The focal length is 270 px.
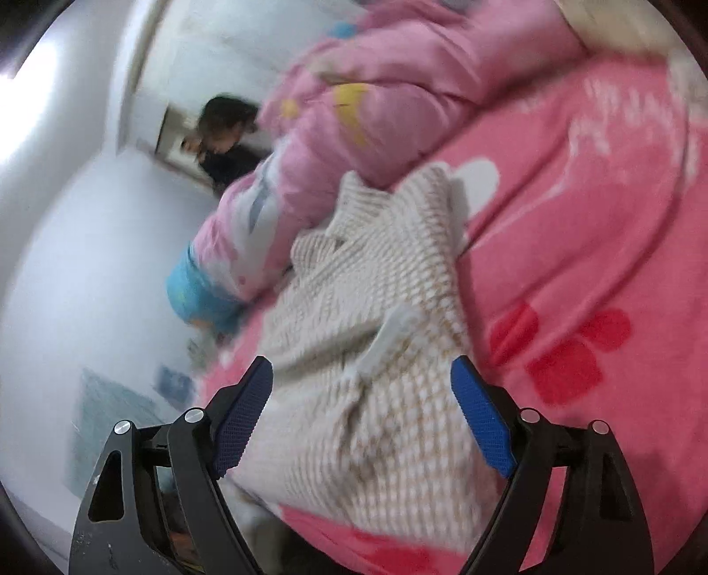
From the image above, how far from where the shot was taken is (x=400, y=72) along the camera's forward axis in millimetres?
308

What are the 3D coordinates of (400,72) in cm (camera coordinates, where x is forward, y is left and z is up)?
(30.8, -5.8, 32.7)

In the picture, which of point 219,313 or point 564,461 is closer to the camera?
point 564,461

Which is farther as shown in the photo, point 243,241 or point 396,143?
point 243,241

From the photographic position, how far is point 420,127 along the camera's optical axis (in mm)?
355

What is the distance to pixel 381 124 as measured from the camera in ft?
1.205

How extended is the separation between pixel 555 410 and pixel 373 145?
16.63 inches

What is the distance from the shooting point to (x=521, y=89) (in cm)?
25.6

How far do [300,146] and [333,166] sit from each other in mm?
94

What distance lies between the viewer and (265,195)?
52.5 cm

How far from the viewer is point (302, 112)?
47.7 cm

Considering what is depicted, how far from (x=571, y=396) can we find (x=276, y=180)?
57.8 cm

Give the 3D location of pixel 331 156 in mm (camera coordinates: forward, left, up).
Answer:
(428, 52, 234)

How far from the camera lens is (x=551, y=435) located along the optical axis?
61 mm

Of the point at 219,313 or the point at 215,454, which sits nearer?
the point at 215,454

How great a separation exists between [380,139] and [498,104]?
0.194 m

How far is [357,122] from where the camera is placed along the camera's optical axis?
0.377m
